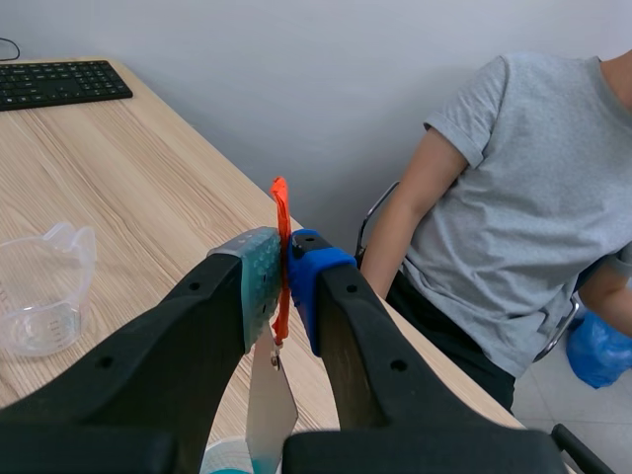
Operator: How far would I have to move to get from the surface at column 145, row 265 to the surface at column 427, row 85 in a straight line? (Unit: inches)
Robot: 28.3 inches
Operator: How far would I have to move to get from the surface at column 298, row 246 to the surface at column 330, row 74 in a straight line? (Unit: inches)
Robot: 32.7 inches
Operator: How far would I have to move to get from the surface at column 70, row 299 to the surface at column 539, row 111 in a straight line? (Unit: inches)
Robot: 29.7 inches
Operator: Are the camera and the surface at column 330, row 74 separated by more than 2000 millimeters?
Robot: No
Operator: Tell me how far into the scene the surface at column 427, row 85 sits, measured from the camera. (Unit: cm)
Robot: 88.2 centimeters
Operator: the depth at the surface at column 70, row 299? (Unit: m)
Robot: 0.337 meters
